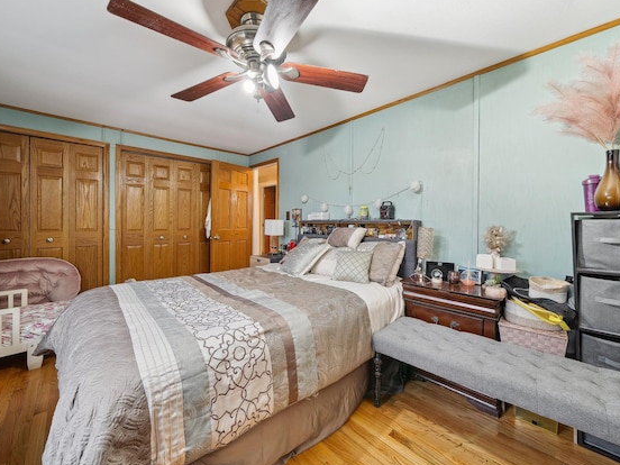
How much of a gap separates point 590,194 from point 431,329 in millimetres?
1337

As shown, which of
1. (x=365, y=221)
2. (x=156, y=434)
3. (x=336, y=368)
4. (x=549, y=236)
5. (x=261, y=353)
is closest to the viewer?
(x=156, y=434)

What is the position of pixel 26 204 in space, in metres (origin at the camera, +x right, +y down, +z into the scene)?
(-3.38, -0.33, 3.62)

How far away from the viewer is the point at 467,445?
1576 mm

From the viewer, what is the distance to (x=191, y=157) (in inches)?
191

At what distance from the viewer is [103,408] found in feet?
3.27

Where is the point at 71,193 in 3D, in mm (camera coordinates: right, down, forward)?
(-3089, -504, 3895)

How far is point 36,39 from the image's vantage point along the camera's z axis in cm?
216

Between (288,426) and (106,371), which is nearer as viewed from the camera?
(106,371)

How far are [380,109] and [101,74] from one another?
8.88ft

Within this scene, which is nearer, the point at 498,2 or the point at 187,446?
the point at 187,446

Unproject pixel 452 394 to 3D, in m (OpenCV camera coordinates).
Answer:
(1.08, 1.22, 2.05)

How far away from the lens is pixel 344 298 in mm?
1950

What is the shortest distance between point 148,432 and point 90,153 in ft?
13.7

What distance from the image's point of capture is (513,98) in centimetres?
219

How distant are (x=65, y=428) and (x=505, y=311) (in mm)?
2426

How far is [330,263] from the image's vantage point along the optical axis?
2.74 metres

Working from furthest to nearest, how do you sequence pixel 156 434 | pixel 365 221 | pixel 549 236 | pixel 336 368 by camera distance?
pixel 365 221 → pixel 549 236 → pixel 336 368 → pixel 156 434

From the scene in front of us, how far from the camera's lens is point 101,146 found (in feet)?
13.3

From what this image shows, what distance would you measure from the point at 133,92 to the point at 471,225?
11.6ft

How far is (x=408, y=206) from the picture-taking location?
9.54ft

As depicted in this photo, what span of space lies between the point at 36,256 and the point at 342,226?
3.80 metres

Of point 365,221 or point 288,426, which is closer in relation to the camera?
point 288,426
